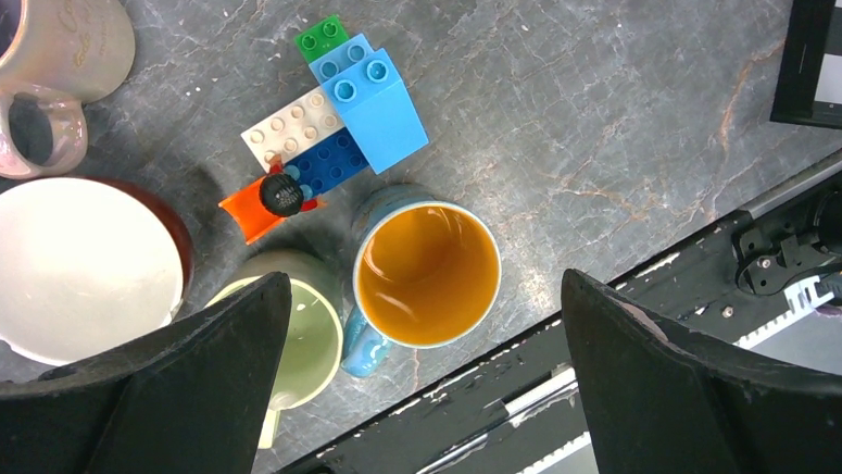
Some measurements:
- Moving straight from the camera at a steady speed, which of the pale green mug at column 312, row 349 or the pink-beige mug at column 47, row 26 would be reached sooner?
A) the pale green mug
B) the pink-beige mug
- B
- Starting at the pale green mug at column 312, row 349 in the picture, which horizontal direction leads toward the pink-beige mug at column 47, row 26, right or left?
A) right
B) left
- B
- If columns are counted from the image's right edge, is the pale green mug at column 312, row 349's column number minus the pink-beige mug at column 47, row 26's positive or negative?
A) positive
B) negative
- B
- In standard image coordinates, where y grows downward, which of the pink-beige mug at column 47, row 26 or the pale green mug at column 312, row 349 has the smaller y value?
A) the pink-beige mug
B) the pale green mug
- A
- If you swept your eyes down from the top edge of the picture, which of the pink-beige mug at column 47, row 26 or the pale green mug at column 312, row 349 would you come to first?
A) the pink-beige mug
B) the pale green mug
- A
